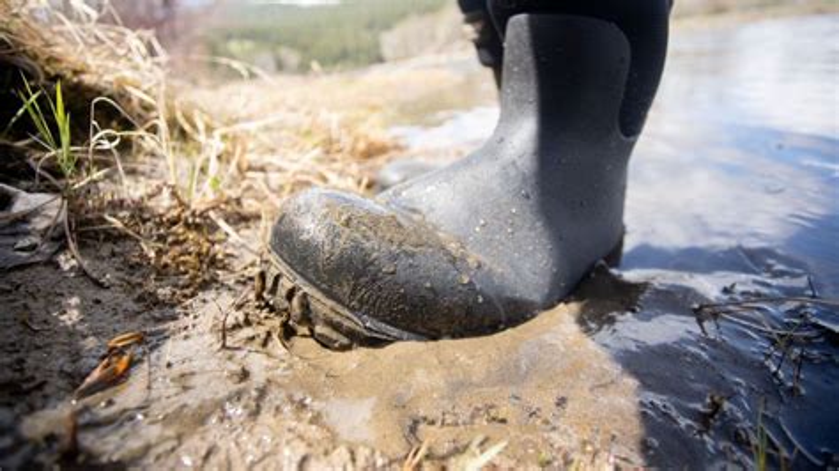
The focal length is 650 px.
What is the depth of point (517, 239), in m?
0.549
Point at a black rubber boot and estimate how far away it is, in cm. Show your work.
Pixel: (475, 206)
Edges: (312, 330), (627, 71)
Apparent size = √((627 - 312)² + (330 - 71)²) = 408 px
Physical size ≈ 34.7 cm
Distance from the camera = focal length × physical size / apparent size = 650 × 34.7 / 408 = 55.3 cm
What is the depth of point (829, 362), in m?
0.478
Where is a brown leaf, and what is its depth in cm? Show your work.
Pixel: (105, 374)
Edges: (76, 397), (130, 355)
Apparent size = √((130 - 76)² + (397 - 355)²) = 68 px
Physical size ≈ 4.2 cm
Distance from the camera = focal length × physical size / apparent size = 650 × 4.2 / 68 = 40.1 cm
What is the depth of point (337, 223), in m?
0.466
